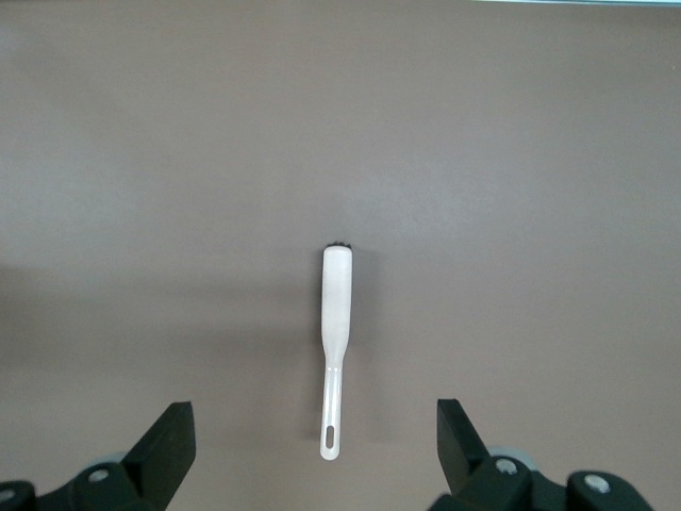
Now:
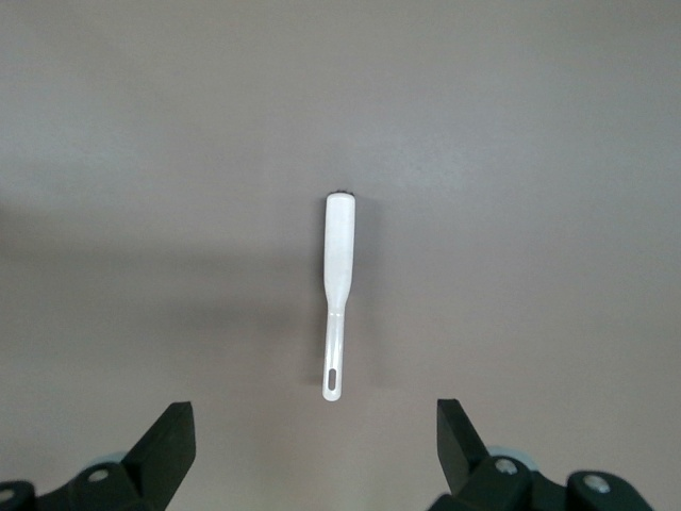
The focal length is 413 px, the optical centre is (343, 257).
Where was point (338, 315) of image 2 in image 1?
[336, 370]
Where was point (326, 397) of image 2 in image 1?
[323, 456]
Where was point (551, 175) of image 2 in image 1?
[548, 225]
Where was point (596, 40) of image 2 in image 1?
[584, 96]
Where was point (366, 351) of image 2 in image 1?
[365, 406]
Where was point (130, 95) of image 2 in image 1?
[131, 150]
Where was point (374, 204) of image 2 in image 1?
[371, 255]
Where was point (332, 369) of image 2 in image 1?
[330, 426]
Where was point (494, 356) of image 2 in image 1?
[497, 410]
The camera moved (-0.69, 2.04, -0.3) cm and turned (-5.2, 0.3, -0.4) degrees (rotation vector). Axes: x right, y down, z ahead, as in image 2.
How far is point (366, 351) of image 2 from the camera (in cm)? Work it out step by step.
Match in image 1: (365, 406)
Lens distortion: small
Corrected for the turn = (365, 406) rotated by (5.2, -0.3, 0.4) degrees = (361, 365)
Parallax in y = 365 − 351 = 14 px
Pixels from centre = 365 − 257 = 108 px
Depth = (focal length × move down − pixels from centre × move ahead) ÷ parallax = (413 × 2.04 − 108 × (-0.3)) ÷ 14 = (842.52 − (-32.4)) ÷ 14 = 874.92 ÷ 14 = 62.5 cm
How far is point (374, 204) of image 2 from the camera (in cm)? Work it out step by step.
Match in image 1: (371, 255)
Lens distortion: small
Corrected for the turn = (371, 255) rotated by (5.2, -0.3, 0.4) degrees = (369, 218)
Parallax in y = 218 − 204 = 14 px
Pixels from centre = 218 − 257 = -39 px
Depth = (focal length × move down − pixels from centre × move ahead) ÷ parallax = (413 × 2.04 − (-39) × (-0.3)) ÷ 14 = (842.52 − 11.7) ÷ 14 = 830.82 ÷ 14 = 59.3 cm
